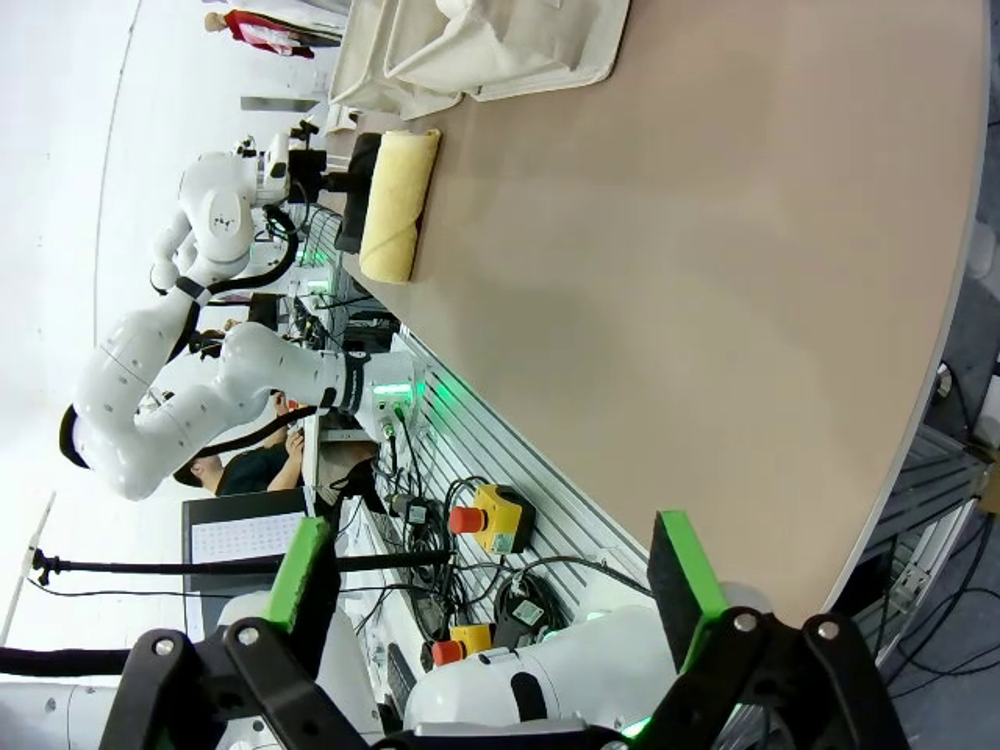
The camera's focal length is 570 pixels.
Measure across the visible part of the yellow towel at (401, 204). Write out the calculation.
Real size ≈ 7.7 cm
Endpoints: (369, 197), (423, 209)
Size in the image = √((423 − 369)² + (209 − 197)²) = 55 px
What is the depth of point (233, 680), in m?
0.09
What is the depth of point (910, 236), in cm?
20.7
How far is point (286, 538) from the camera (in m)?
1.35
